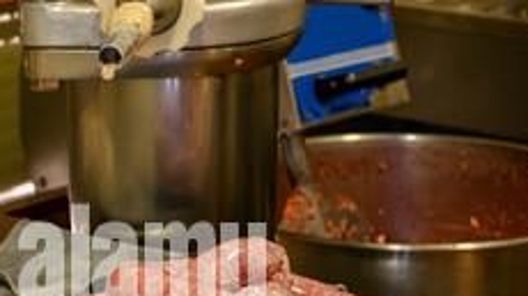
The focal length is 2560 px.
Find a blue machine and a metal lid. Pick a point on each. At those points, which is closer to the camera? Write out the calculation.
Blue machine: pixel (345, 56), depth ≈ 351.6 cm
Metal lid: pixel (221, 21), depth ≈ 232.1 cm
Comparison: 232.1 < 351.6
Closer to the camera: metal lid
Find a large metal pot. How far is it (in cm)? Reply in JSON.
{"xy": [462, 232], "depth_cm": 311.7}
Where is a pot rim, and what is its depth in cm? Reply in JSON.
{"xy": [467, 143], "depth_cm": 306.5}
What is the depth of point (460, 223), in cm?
311.6
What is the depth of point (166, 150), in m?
2.434
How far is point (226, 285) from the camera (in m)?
2.060
